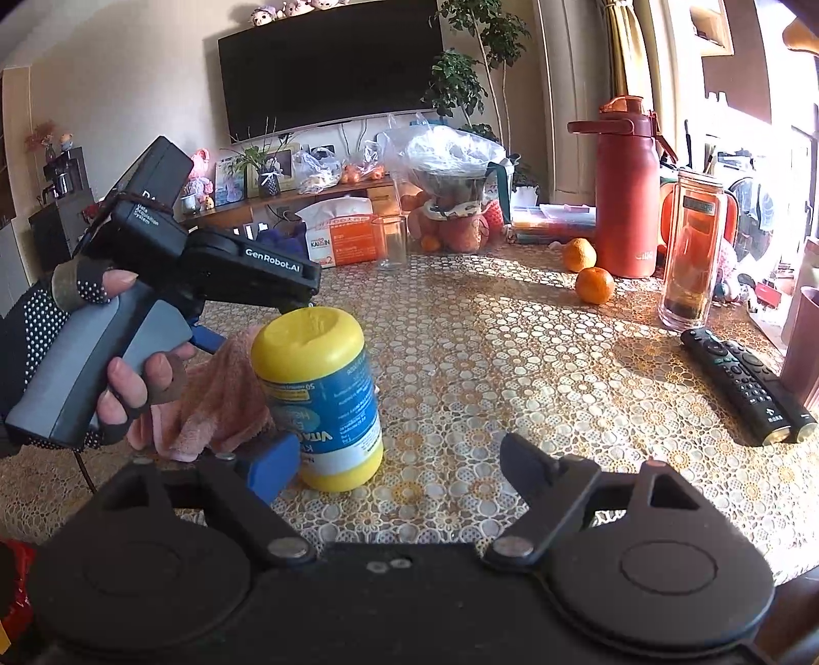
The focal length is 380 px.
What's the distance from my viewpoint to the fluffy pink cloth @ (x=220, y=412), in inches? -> Approximately 10.3 inches.
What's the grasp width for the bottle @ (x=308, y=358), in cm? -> About 5.8 centimetres across.
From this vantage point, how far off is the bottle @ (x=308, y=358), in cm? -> I'd estimate 17.6 centimetres.
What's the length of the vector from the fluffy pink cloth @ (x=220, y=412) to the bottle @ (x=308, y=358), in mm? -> Looks like 133 millimetres.
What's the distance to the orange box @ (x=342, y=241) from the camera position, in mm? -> The depth is 604 millimetres.
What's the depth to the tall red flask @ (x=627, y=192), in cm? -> Roughly 42.4 centimetres from the viewpoint.
